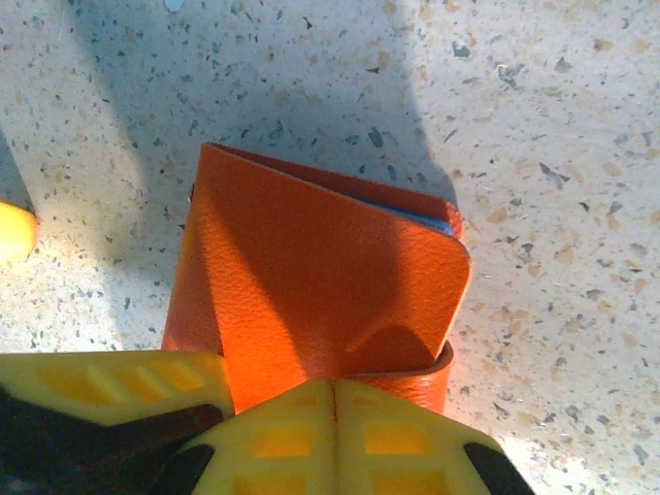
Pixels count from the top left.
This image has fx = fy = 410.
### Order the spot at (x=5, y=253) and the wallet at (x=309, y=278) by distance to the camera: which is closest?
The wallet at (x=309, y=278).

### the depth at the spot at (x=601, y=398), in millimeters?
89 mm.

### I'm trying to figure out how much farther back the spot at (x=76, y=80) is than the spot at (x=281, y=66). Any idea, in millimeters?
24 mm.

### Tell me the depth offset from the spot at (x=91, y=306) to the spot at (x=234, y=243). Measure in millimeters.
-41 mm.

